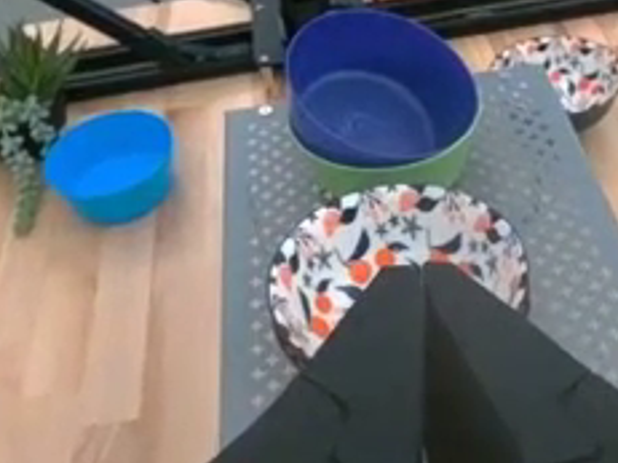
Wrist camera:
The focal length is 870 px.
How far away from the viewer does the green bowl near x=407, y=175 sit? Report lengths in centimetres. Round it. Answer in JSON.
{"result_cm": 48}
Along the camera's optical axis, how much farther is the point at x=84, y=373 than the dark blue bowl near x=381, y=86? Report lengths in centimetres. Round it. Answer in JSON.
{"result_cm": 11}
Guess how far the point at x=9, y=108 is from the lens. Report lengths in centimetres. Round it. Answer in JSON.
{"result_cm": 82}
